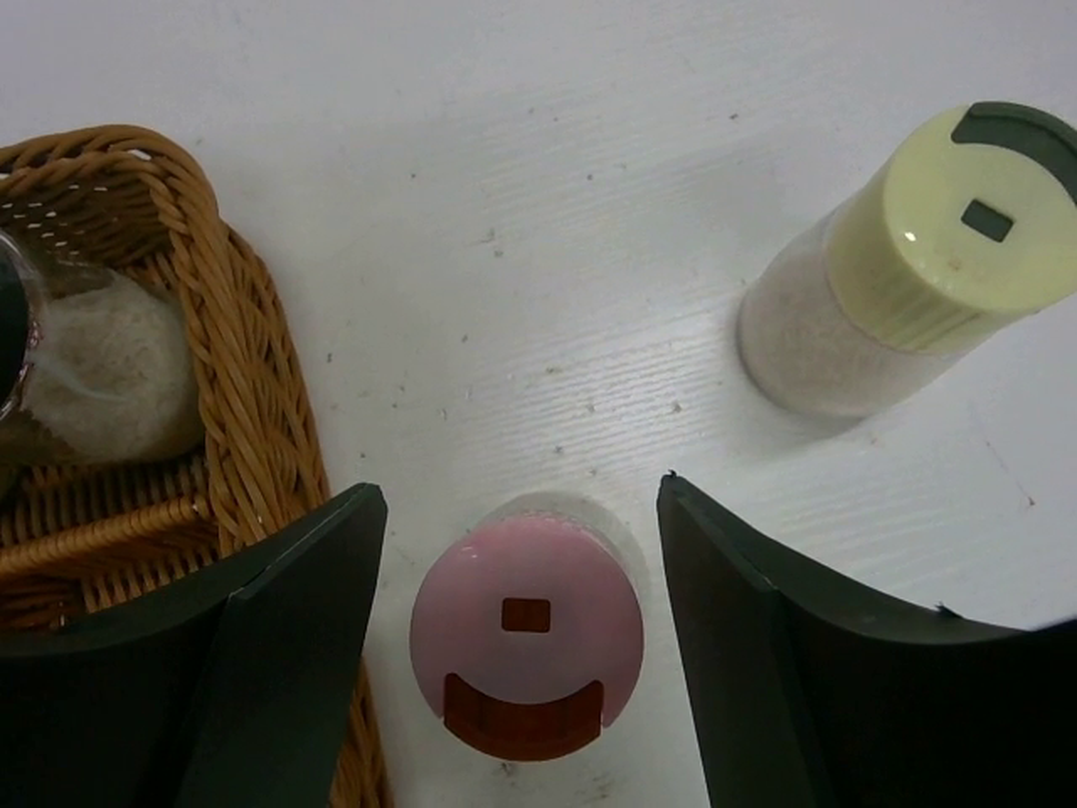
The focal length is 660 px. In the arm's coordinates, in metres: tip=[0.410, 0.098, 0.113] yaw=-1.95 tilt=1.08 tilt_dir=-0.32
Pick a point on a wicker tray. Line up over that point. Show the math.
Wicker tray: pixel (253, 388)
Spot straight below the gripper: (553, 515)
Error right in the image ≈ -0.085 m
Error up in the image ≈ 0.036 m
Image right, in the arm's axes = (cos(yaw), sin(yaw)) = (cos(-1.95), sin(-1.95)) = (-0.370, -0.929)
Image up, in the arm's axes = (-sin(yaw), cos(yaw)) = (0.929, -0.370)
Move = error right × image right + error up × image up = -0.085 × (-0.370, -0.929) + 0.036 × (0.929, -0.370) = (0.065, 0.066) m
Goal = tip + move = (0.410, 0.098) + (0.065, 0.066) = (0.475, 0.164) m
Distance to move = √(0.065² + 0.066²) = 0.093 m
Already lined up (within 0.02 m)? 0.093 ≥ 0.02, so no
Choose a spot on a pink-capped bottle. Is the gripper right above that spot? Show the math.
Pink-capped bottle: pixel (527, 640)
Spot straight below the gripper: (553, 515)
Error right in the image ≈ 0.003 m
Error up in the image ≈ -0.029 m
Image right, in the arm's axes = (cos(yaw), sin(yaw)) = (cos(-1.95), sin(-1.95)) = (-0.370, -0.929)
Image up, in the arm's axes = (-sin(yaw), cos(yaw)) = (0.929, -0.370)
Move = error right × image right + error up × image up = 0.003 × (-0.370, -0.929) + (-0.029) × (0.929, -0.370) = (-0.028, 0.008) m
Goal = tip + move = (0.410, 0.098) + (-0.028, 0.008) = (0.382, 0.106) m
Distance to move = √((-0.028)² + 0.008²) = 0.029 m
Lined up (within 0.02 m)? 0.029 ≥ 0.02, so no
